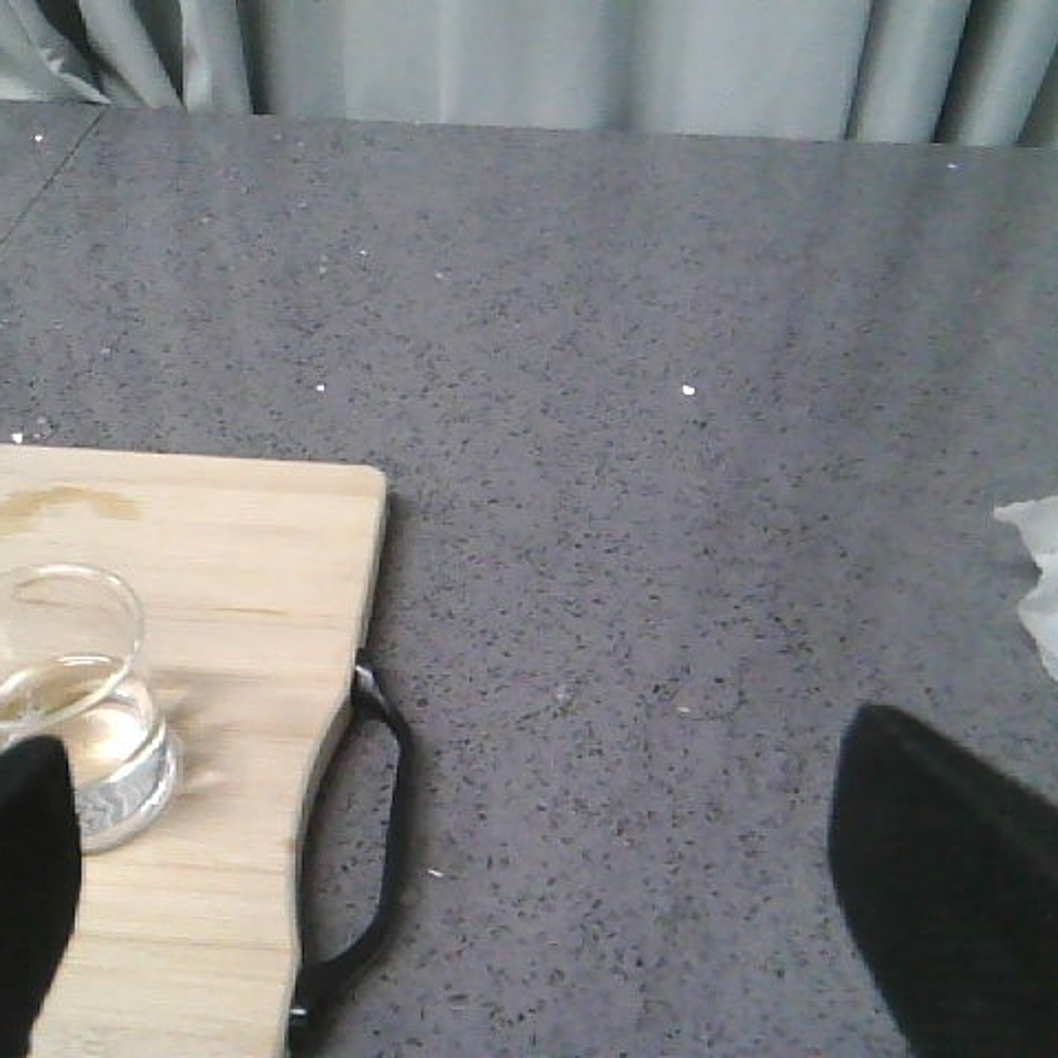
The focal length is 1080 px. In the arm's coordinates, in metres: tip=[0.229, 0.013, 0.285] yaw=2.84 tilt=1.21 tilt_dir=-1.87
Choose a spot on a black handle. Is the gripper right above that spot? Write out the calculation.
Black handle: pixel (322, 979)
Going straight down, the gripper lands: below the picture
Gap right in the picture ≈ -0.036 m
Gap up in the picture ≈ 0.055 m
Picture right, in the arm's axes = (cos(yaw), sin(yaw)) = (cos(2.84), sin(2.84)) = (-0.955, 0.297)
Picture up, in the arm's axes = (-sin(yaw), cos(yaw)) = (-0.297, -0.955)
Move = gap right × picture right + gap up × picture up = -0.036 × (-0.955, 0.297) + 0.055 × (-0.297, -0.955) = (0.018, -0.063) m
Goal = tip + move = (0.229, 0.013) + (0.018, -0.063) = (0.247, -0.050) m
Length of the move = √(0.018² + (-0.063)²) = 0.066 m
Lined up (within 0.02 m)? 0.066 ≥ 0.02, so no
